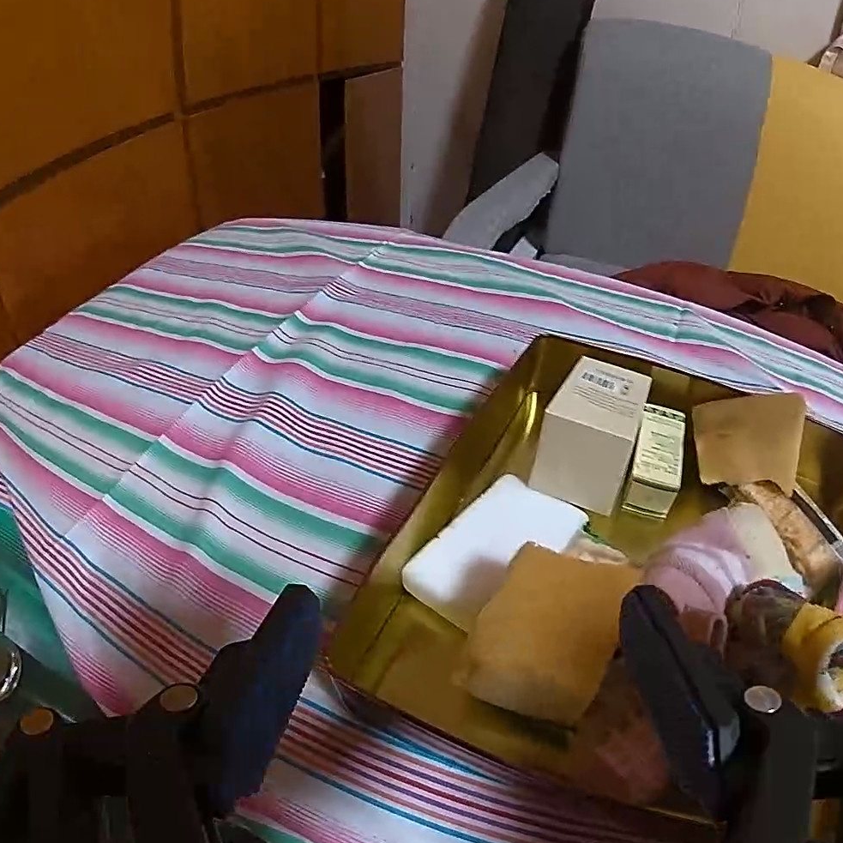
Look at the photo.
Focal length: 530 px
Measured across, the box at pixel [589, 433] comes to 4.8 centimeters.
